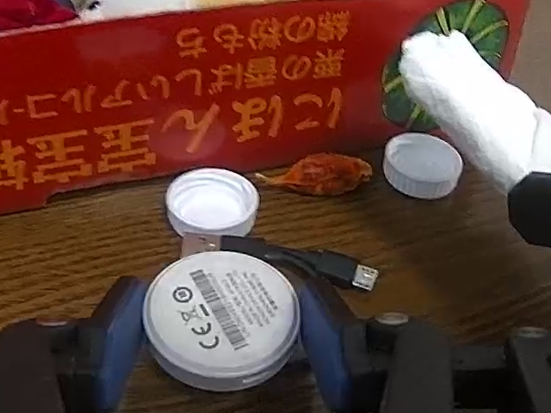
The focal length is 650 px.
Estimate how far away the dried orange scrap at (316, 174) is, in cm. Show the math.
True size ≈ 4.2 cm
Opposite edges: (256, 174), (373, 174)
Size in pixels = 373 - 256 = 117 px
Distance from the camera = focal length × true size / size in pixels = 650 × 4.2 / 117 = 23.3 cm
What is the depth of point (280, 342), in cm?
13.9
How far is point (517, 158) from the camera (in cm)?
15.5
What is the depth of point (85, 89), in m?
0.191
